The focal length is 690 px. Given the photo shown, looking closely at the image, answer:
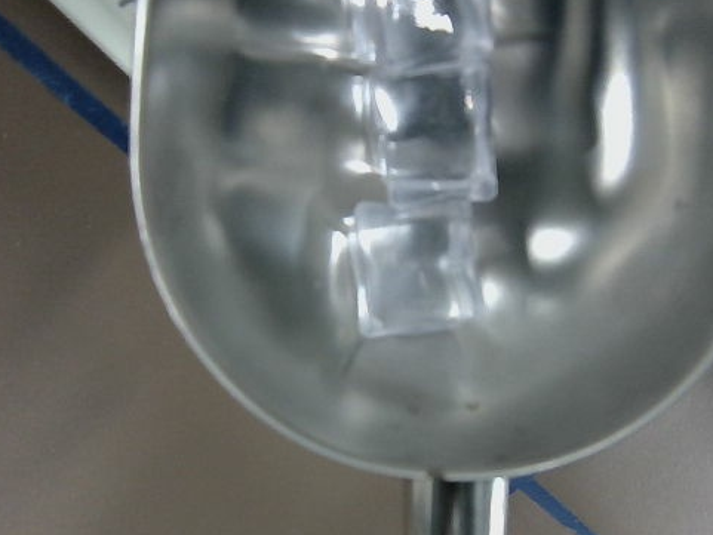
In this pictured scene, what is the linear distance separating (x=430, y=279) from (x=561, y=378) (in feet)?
0.108

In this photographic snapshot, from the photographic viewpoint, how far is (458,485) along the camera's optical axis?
10.8 cm

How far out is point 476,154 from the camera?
14.9 cm

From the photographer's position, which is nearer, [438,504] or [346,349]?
[438,504]

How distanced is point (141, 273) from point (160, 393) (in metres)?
0.062

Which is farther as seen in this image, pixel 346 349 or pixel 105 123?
pixel 105 123

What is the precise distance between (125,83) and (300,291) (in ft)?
0.559

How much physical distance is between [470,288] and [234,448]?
0.235 metres

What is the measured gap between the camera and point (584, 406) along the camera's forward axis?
12.0 centimetres

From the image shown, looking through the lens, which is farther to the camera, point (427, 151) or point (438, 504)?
point (427, 151)

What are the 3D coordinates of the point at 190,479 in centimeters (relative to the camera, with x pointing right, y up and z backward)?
(-8.3, -10.7, -34.7)

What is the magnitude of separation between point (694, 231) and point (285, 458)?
0.262 m

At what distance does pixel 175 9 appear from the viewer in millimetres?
133

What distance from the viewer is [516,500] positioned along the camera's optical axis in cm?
38.2

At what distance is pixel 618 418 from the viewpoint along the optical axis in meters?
0.116

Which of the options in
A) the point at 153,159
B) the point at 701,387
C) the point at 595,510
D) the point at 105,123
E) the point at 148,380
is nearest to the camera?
the point at 153,159

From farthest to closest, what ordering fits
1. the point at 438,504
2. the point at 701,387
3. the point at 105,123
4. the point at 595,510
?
the point at 595,510 > the point at 701,387 > the point at 105,123 > the point at 438,504

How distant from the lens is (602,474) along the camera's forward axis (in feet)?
1.258

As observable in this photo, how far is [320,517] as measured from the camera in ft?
1.208

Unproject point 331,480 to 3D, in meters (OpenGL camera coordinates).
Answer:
(-0.013, -0.113, -0.360)

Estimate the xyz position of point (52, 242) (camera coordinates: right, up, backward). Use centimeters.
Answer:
(-12.5, 1.0, -28.9)

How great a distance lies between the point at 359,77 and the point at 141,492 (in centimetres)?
27.1

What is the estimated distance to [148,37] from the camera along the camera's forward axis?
0.130 m
